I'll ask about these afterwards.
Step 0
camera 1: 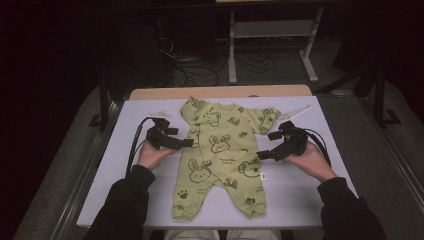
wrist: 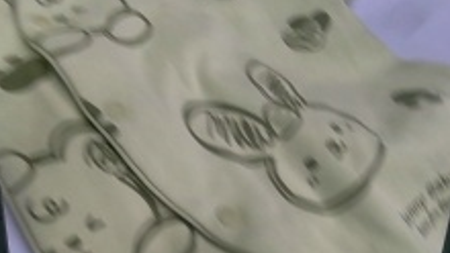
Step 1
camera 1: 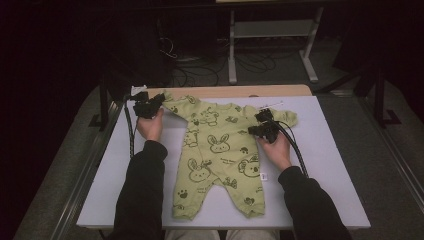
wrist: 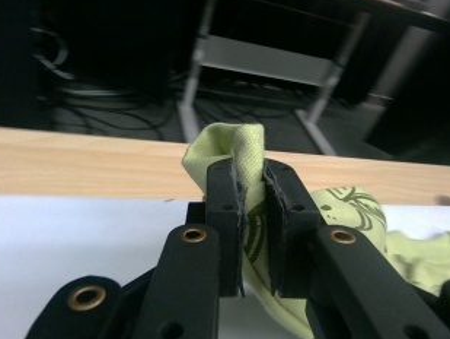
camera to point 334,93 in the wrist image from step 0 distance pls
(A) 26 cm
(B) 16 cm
(A)
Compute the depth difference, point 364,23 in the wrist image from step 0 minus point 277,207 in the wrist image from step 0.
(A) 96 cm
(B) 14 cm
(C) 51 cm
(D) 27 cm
(B)
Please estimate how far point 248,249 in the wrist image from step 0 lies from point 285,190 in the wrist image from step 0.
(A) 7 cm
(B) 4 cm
(B)
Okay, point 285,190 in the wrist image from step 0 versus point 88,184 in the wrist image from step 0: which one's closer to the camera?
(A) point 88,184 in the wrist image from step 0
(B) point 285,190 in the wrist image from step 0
(A)
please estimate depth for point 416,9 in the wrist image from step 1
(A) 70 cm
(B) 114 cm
(B)
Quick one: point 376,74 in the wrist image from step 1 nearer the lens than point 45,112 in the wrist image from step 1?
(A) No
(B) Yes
(A)
